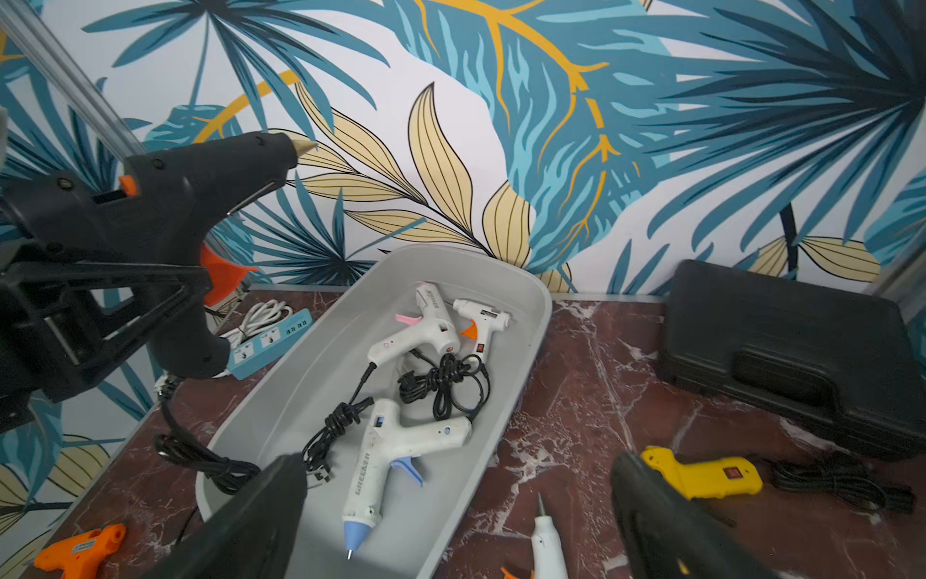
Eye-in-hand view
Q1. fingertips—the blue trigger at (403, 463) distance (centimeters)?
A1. 36.6 centimeters in a straight line.

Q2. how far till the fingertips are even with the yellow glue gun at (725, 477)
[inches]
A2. Around 6.7 inches to go.

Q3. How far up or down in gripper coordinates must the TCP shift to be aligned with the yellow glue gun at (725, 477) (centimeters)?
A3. It's 24.5 centimeters down in the gripper's frame.

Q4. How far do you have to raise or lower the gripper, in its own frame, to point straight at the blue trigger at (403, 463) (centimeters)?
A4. It's 28.8 centimeters down in the gripper's frame.

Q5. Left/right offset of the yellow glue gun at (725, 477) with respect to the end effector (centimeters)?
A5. Probably 29.2 centimeters to the right.

